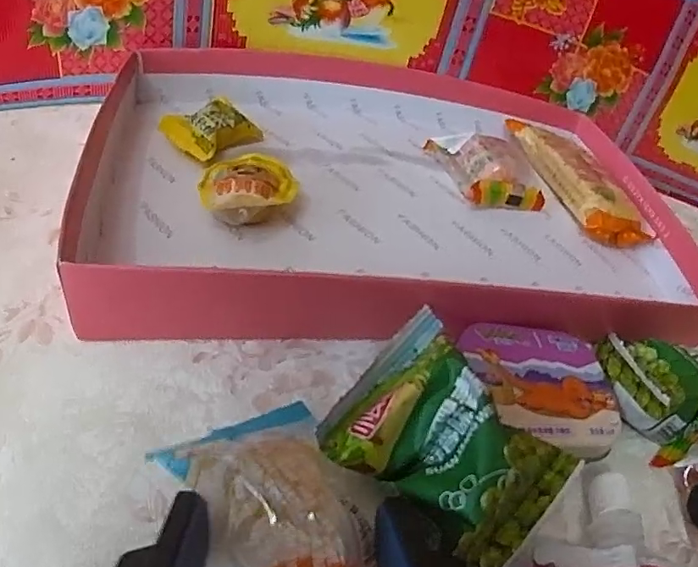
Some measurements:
How much extra distance from the camera does the spot at x=660, y=275 have compared with the spot at x=479, y=389?
[A] 133 mm [B] 35 mm [C] 85 mm [D] 55 mm
A
How long would a straight line from the spot at x=224, y=53 to the spot at x=559, y=286 be?
[A] 373 mm [B] 203 mm
B
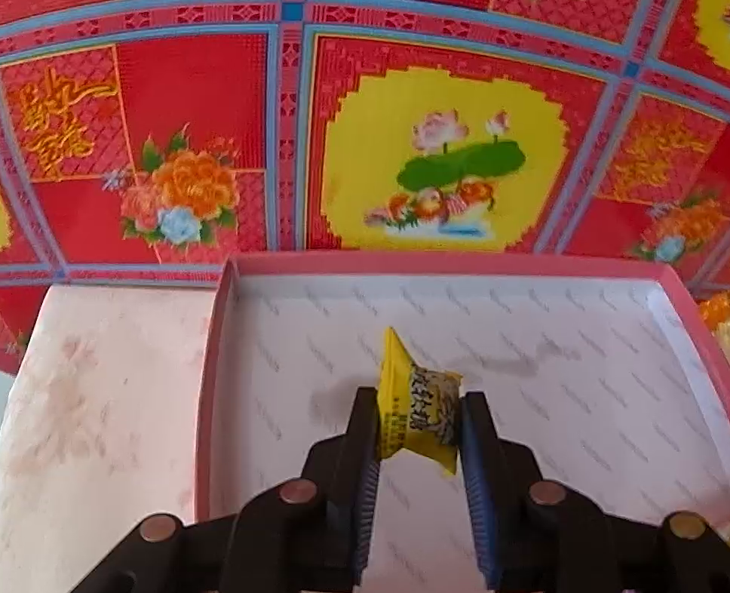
How much extra distance from the camera does the spot at x=618, y=293 have compared with the spot at x=165, y=395?
[A] 66 mm [B] 146 mm [C] 98 mm
A
How long would a straight line from the spot at x=499, y=428 to the spot at x=618, y=293 be?
[A] 64 mm [B] 301 mm [C] 651 mm [D] 139 mm
D
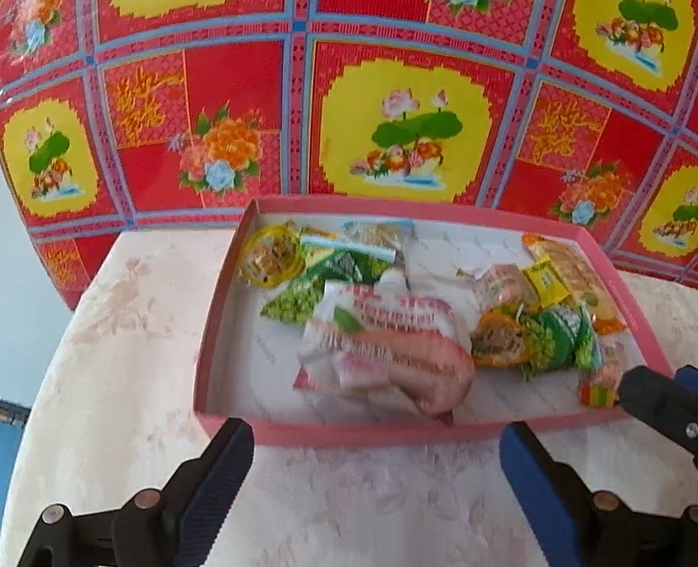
How much extra distance from the camera does the spot at x=664, y=336 have compared with the spot at x=153, y=48?
[A] 9 mm [B] 17 mm [C] 30 mm [D] 53 mm
D
How long would a straight line from the spot at x=447, y=344 to the spot at x=410, y=178 be?
[A] 108 mm [B] 151 mm [C] 211 mm [D] 296 mm
B
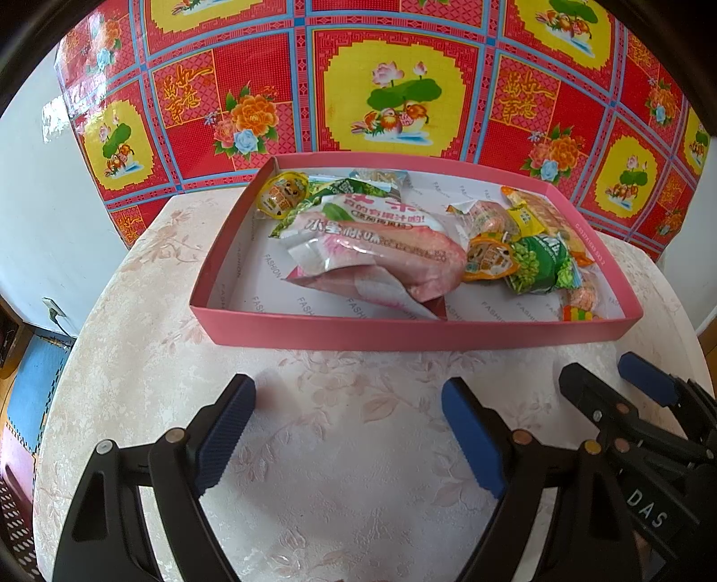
How long would a straight line from the spot at x=489, y=157 to the spot at x=411, y=173 be?
[A] 164 mm [B] 38 mm [C] 79 mm [D] 340 mm
C
